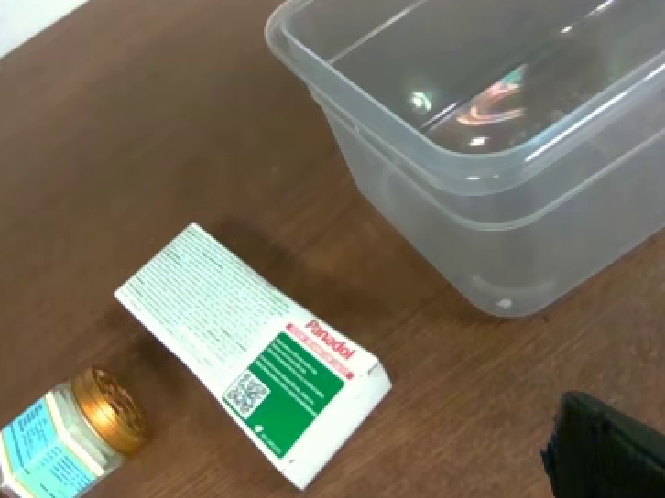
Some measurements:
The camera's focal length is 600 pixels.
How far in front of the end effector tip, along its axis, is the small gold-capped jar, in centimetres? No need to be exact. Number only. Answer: 9
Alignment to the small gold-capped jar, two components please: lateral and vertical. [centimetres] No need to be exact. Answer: 7 to the left, then 10 down
